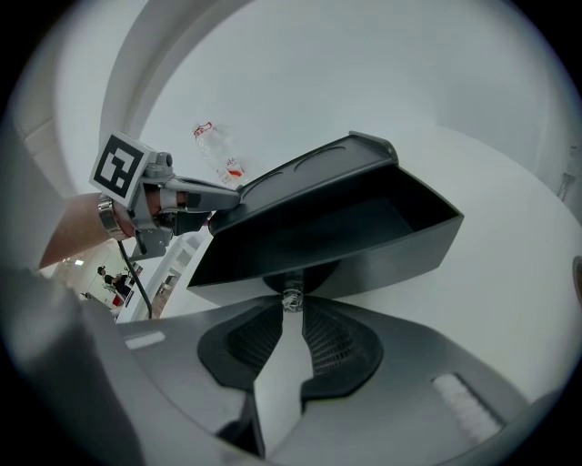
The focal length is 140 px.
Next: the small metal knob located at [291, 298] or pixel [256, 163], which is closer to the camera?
small metal knob located at [291, 298]
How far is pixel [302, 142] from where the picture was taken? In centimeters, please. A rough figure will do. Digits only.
38
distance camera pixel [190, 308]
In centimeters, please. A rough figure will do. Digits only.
22
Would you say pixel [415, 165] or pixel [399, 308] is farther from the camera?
pixel [415, 165]
